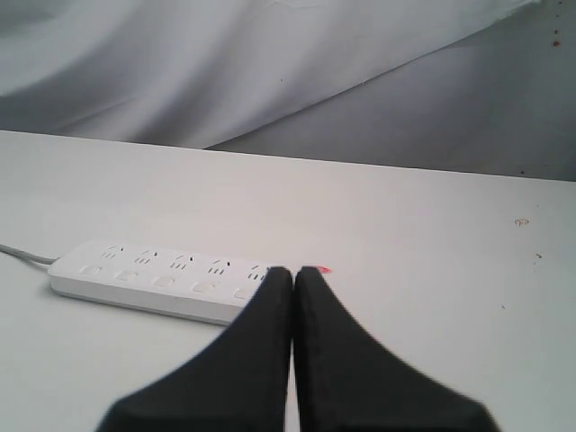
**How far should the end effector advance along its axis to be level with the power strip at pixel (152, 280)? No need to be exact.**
around 27 centimetres

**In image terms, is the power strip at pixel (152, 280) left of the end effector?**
yes

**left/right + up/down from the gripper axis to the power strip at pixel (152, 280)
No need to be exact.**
left by 13 centimetres and down by 15 centimetres

